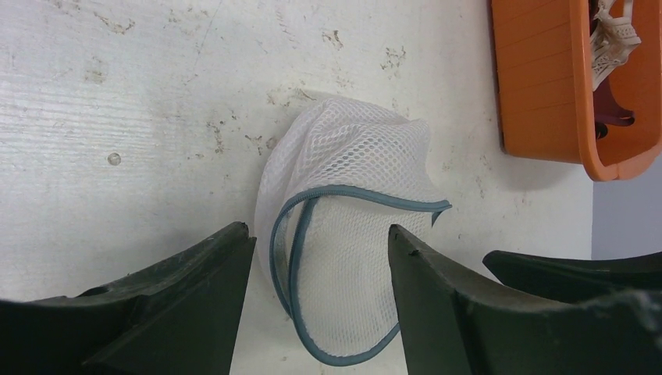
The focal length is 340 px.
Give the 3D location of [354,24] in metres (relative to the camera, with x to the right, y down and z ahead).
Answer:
(0.021, -0.144, 0.289)

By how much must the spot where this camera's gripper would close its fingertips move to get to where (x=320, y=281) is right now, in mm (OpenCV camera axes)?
(-1, 44, 79)

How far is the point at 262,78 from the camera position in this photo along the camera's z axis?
24.3cm

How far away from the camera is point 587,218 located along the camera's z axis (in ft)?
1.954

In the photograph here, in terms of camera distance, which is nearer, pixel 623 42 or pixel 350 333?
pixel 350 333

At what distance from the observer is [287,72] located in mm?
255

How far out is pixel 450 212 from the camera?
0.371 meters

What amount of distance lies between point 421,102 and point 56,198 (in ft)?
0.998

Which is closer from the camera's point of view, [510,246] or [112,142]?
[112,142]

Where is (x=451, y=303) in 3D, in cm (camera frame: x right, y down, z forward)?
(2.5, 2.3, 6.9)

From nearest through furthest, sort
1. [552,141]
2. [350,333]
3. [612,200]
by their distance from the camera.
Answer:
[350,333] → [552,141] → [612,200]

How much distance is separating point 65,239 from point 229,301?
124mm

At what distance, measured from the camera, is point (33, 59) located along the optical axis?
0.562 ft

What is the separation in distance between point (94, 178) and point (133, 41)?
0.083 metres

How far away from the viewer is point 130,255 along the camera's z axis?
19.8 centimetres

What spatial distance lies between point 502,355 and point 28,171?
0.721ft

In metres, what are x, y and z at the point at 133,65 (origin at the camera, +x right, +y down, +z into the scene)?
(-0.115, -0.074, 0.197)

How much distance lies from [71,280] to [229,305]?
4.85 inches

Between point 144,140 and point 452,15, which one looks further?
point 452,15

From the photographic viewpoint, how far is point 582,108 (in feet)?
1.040

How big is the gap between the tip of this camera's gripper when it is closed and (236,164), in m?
0.109

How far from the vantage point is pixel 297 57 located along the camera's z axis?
259mm

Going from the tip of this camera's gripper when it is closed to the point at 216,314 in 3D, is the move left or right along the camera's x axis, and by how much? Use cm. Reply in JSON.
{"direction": "left", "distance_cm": 3.0}

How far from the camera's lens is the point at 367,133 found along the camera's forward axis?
0.732 feet

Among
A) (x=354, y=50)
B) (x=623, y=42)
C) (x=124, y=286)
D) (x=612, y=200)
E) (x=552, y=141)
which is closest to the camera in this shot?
(x=124, y=286)

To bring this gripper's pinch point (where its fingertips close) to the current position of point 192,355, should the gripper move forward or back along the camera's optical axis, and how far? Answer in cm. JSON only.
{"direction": "back", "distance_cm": 6.1}

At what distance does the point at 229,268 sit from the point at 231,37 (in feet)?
0.578
